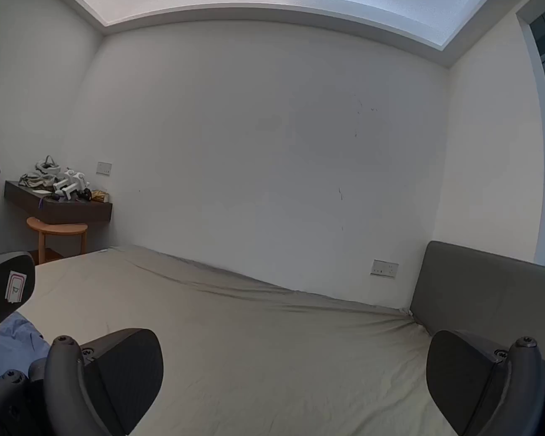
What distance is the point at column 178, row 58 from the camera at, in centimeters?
Somewhere near 150.5 centimeters.
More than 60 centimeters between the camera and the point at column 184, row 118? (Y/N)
Y.
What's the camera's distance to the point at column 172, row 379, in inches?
Around 19.9 inches.
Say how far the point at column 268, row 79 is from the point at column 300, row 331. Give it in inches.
About 59.5 inches, straight-line.
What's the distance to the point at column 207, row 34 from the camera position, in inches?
58.0 inches.
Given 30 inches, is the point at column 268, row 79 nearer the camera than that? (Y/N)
N.
